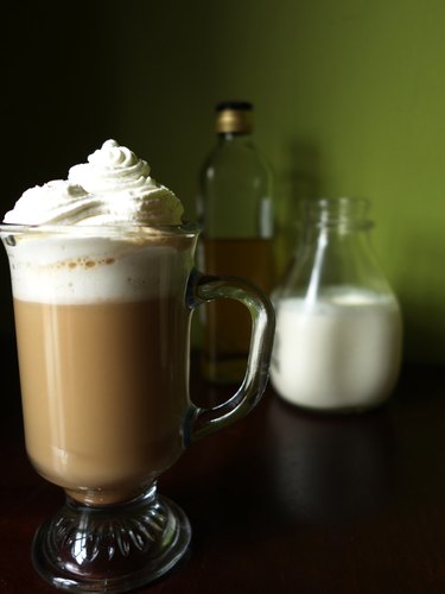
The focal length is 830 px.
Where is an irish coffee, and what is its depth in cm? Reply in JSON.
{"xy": [103, 360], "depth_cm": 38.4}
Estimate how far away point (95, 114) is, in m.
0.66
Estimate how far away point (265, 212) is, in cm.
61.4
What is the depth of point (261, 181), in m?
0.61
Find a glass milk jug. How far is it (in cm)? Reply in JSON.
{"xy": [335, 314], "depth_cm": 54.1}
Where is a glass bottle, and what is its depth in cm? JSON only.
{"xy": [233, 234], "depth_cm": 61.1}
